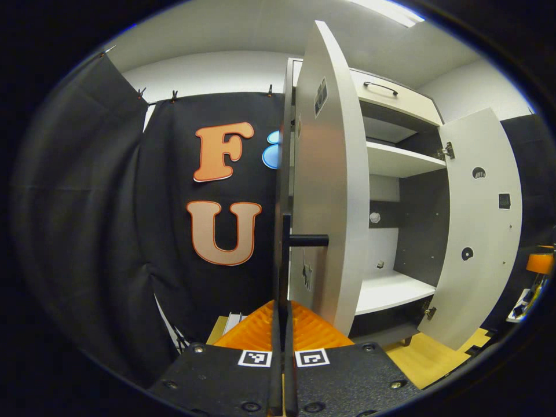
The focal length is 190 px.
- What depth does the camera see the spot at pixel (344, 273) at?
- about 96 mm
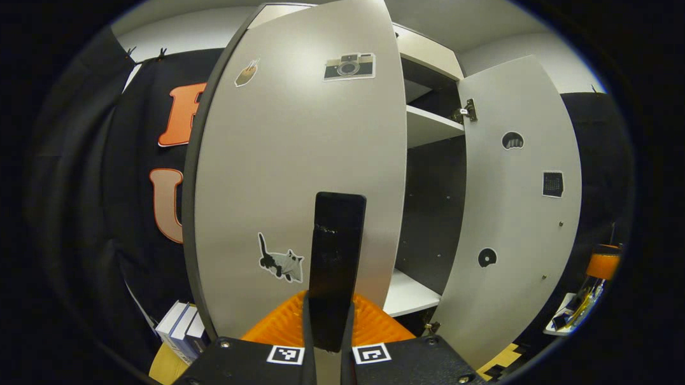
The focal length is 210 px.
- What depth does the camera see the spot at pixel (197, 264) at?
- about 218 mm
